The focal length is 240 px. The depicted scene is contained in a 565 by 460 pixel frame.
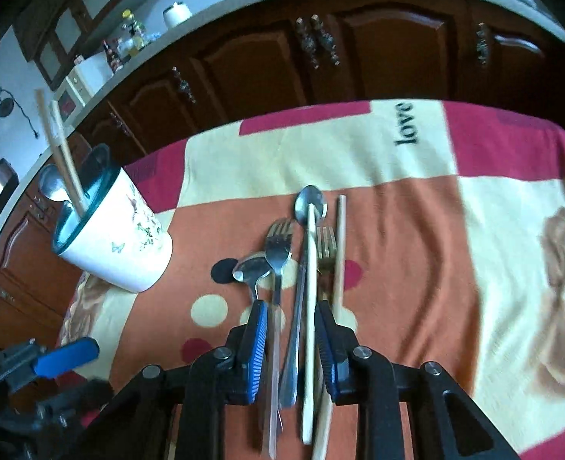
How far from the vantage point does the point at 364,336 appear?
0.142 m

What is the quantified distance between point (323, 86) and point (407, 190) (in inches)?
19.05

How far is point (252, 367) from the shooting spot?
0.231 ft

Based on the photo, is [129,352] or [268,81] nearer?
[129,352]

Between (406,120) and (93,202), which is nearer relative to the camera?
(93,202)

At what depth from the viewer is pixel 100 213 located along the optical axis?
16.0 centimetres

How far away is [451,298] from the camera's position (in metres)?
0.133

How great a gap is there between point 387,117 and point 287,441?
0.989 feet

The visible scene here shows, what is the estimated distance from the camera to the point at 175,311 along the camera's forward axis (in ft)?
0.672

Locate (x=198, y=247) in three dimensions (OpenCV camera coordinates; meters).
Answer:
(-0.091, 0.018, 0.246)

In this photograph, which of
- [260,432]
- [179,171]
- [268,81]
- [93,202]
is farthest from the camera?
[268,81]

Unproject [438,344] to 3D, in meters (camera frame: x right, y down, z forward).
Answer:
(0.105, 0.074, 0.118)

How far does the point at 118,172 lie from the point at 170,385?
206 millimetres

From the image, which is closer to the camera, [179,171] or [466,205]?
[466,205]

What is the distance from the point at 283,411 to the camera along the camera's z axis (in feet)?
0.412

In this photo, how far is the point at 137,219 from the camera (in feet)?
0.665

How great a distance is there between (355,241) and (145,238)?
0.668ft

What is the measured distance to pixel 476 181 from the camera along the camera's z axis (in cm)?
16.9

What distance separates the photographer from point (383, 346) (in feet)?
0.438

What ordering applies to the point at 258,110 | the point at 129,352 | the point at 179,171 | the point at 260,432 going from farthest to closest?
the point at 258,110, the point at 179,171, the point at 129,352, the point at 260,432

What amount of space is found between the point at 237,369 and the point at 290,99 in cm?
66.9

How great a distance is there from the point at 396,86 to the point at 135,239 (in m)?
0.634

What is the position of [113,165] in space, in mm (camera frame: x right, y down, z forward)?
(-164, -67, 182)
